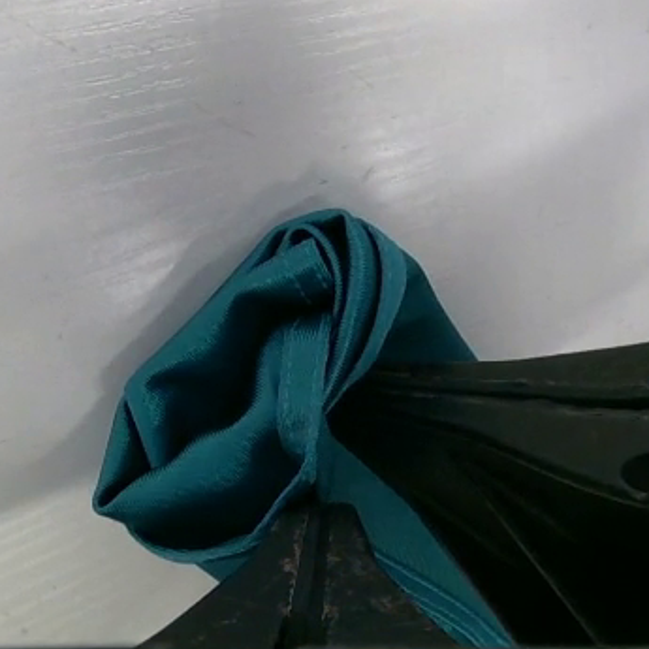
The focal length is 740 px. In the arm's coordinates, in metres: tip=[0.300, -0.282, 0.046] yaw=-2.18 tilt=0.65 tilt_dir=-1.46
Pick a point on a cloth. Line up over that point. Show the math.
Cloth: at (219, 439)
Spot straight below the gripper: (253, 440)
Offset right in the picture ≈ -0.019 m
Offset up in the picture ≈ 0.020 m
Picture right, in the arm's axes = (cos(yaw), sin(yaw)) = (cos(-2.18), sin(-2.18)) = (-0.572, -0.820)
Picture up, in the arm's axes = (-sin(yaw), cos(yaw)) = (0.820, -0.572)
Move = offset right · picture right + offset up · picture up = -0.019 · (-0.572, -0.820) + 0.020 · (0.820, -0.572) = (0.027, 0.004) m
New position = tip + move = (0.300, -0.282) + (0.027, 0.004) = (0.327, -0.278) m
Distance to move = √(0.027² + 0.004²) = 0.027 m
Lined up before moving (within 0.02 m)? 0.027 ≥ 0.02, so no
